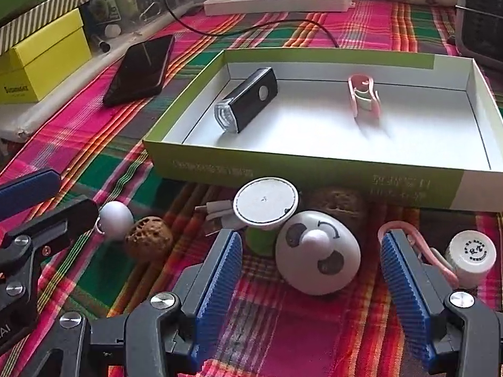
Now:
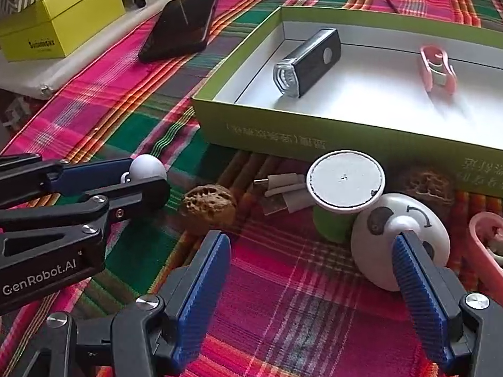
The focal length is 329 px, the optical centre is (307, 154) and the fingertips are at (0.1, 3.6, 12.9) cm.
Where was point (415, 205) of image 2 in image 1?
[326, 219]
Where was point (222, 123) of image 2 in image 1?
[170, 160]
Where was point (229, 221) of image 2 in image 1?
[175, 242]
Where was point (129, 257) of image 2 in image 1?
[103, 277]
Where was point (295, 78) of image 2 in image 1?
[233, 116]
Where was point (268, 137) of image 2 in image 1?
[206, 170]
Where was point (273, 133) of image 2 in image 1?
[210, 166]
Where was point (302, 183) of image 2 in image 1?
[233, 207]
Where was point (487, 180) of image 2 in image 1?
[399, 193]
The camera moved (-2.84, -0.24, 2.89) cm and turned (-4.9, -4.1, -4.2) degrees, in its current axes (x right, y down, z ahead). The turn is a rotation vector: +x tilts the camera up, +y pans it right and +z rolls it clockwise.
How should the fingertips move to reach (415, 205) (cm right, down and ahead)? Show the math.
Same point in image 1: (326, 219)
Lens distortion: too large to triangulate
Depth ≈ 13.5 cm
Right of the camera ≈ 4.6 cm
Down from the camera ≈ 2.2 cm
Offset = (right, down, depth) - fingertips = (4.6, 2.2, 13.5) - (0.1, 3.6, 12.9) = (4.5, -1.4, 0.6) cm
If I closed now, would that point be between the fingertips? maybe
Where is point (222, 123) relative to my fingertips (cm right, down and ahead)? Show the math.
Same point in image 1: (170, 160)
Lens distortion: too large to triangulate
Depth ≈ 18.5 cm
Right of the camera = (x - centre x) × depth / focal length = (222 - 307) × 18.5 / 329 = -4.8 cm
Down from the camera = (y - centre y) × depth / focal length = (123 - 154) × 18.5 / 329 = -1.7 cm
Offset = (right, down, depth) - fingertips = (-4.8, -1.7, 18.5) - (0.1, 3.6, 12.9) = (-4.9, -5.3, 5.6) cm
If I closed now, would that point be between the fingertips? no
